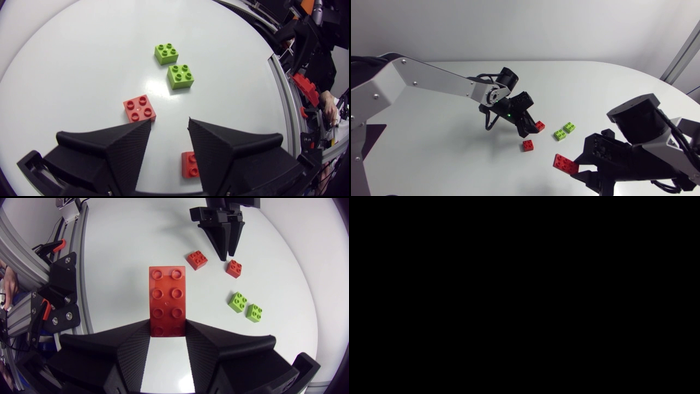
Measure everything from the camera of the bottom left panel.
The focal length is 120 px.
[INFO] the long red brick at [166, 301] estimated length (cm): 6.4
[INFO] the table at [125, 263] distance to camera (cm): 24.9
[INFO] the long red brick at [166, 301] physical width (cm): 3.2
